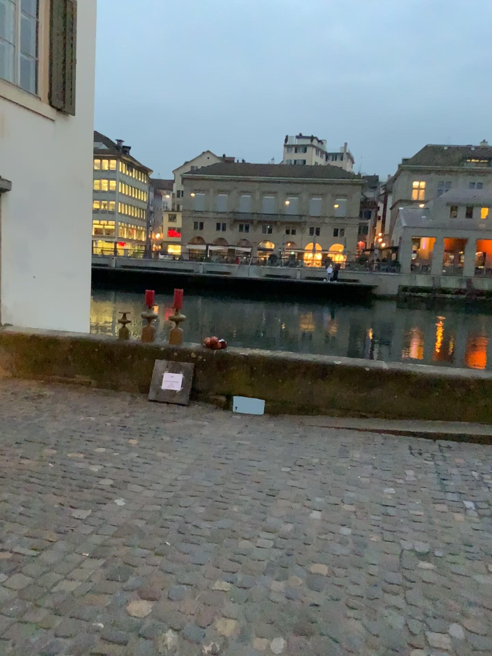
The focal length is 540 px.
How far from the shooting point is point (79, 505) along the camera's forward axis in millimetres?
3123

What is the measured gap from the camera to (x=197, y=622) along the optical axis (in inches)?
81.7

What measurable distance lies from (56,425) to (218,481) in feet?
5.78

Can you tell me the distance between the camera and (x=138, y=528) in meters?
2.87

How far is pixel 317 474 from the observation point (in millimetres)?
3846

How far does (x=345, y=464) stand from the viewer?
4109 millimetres

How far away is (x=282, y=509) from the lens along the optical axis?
10.5ft

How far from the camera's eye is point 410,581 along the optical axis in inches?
97.4

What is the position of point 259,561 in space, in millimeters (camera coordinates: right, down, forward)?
(66, 1141, 2576)

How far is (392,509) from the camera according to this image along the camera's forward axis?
129 inches

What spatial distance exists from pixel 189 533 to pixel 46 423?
2.34 metres

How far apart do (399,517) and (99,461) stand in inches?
80.6

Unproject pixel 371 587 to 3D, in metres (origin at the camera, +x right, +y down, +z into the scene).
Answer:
(0.56, 1.18, 2.41)

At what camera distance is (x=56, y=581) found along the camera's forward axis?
2.33m

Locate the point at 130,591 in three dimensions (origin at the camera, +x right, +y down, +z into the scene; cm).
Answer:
(-47, 113, 225)
